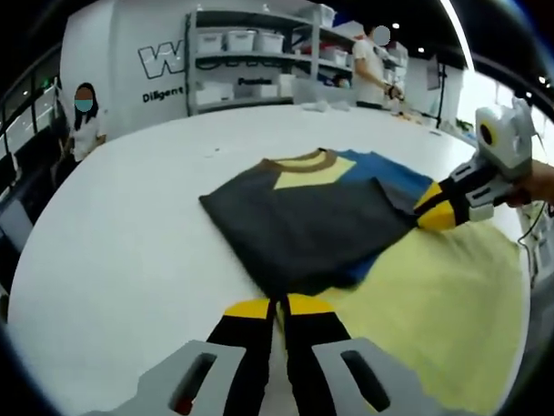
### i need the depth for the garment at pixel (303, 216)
7.4 inches

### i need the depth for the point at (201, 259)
5.8 inches

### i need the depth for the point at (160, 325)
3.8 inches

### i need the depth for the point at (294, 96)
70.6 inches

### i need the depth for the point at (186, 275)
5.3 inches

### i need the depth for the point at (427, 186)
9.9 inches

